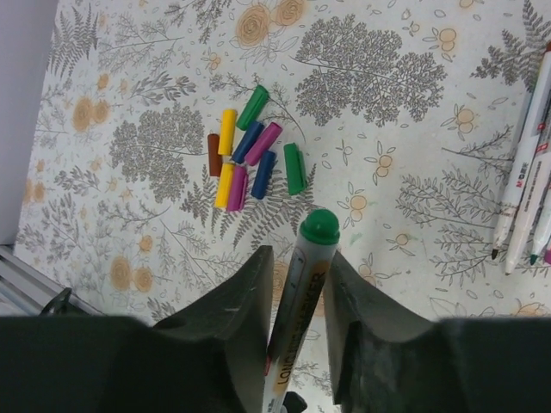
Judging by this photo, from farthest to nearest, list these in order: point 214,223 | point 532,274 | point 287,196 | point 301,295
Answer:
1. point 214,223
2. point 287,196
3. point 532,274
4. point 301,295

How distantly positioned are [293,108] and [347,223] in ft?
0.359

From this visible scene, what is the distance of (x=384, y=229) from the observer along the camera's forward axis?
10.49 inches

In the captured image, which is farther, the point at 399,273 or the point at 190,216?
the point at 190,216

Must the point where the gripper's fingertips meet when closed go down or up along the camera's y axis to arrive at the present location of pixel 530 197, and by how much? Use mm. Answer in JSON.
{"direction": "up", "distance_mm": 25}

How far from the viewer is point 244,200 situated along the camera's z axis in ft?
1.113

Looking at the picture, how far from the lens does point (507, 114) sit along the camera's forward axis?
22.7cm

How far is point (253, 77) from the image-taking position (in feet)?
1.128

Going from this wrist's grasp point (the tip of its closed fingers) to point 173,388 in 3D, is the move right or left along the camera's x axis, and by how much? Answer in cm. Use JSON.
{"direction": "left", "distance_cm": 2.2}

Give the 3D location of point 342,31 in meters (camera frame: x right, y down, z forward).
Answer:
(0.054, -0.141, 0.296)

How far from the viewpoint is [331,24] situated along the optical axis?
302 mm

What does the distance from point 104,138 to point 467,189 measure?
0.413 meters

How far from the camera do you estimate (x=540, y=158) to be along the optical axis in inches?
8.16

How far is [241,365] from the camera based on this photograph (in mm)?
73

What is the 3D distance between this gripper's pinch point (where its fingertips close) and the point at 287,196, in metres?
0.168

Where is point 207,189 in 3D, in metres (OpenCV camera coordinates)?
(-0.066, -0.016, 0.367)

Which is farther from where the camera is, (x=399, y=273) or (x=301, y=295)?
(x=399, y=273)

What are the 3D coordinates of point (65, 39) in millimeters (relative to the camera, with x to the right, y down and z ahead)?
(-290, -233, 536)

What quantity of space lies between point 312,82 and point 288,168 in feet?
0.245

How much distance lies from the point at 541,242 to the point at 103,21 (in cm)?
53.2

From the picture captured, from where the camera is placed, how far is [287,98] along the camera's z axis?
1.054ft

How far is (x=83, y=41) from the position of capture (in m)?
0.511

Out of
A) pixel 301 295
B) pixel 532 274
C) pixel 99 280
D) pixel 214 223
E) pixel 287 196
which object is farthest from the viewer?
pixel 99 280

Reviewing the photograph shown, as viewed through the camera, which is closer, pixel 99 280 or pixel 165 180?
pixel 165 180

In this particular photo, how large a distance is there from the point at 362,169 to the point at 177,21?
27.4 cm

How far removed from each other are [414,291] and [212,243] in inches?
7.52

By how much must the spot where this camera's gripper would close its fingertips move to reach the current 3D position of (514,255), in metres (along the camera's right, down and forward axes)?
(0.134, 0.009, 0.064)
